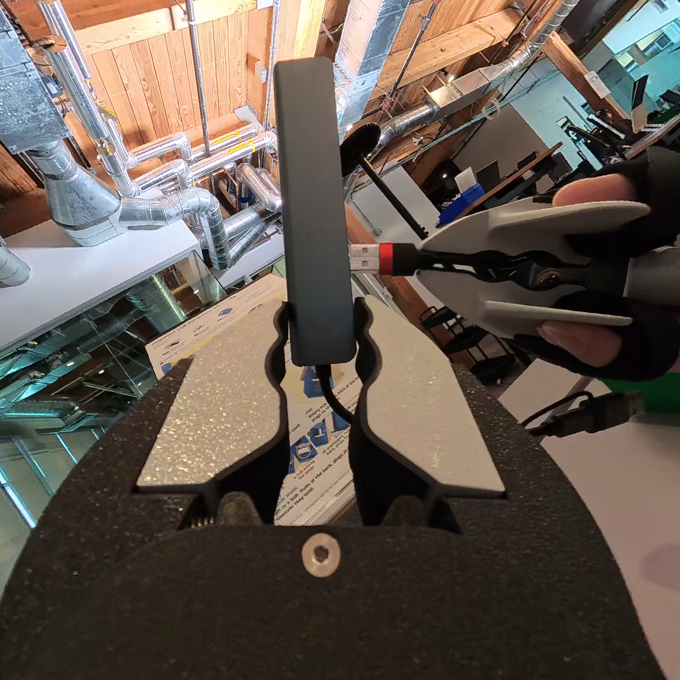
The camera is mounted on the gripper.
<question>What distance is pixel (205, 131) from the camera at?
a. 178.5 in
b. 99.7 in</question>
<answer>b.</answer>
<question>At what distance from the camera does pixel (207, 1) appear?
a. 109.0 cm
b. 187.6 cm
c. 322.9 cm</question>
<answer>b.</answer>
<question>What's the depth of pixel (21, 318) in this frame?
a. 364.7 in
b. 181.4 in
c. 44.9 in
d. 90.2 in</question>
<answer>d.</answer>
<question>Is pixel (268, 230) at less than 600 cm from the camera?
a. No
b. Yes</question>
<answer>b.</answer>
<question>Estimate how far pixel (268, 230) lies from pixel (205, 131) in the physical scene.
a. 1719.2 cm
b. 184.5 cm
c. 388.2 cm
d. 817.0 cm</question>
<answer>b.</answer>
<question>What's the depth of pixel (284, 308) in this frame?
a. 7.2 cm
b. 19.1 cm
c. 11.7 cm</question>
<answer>c.</answer>
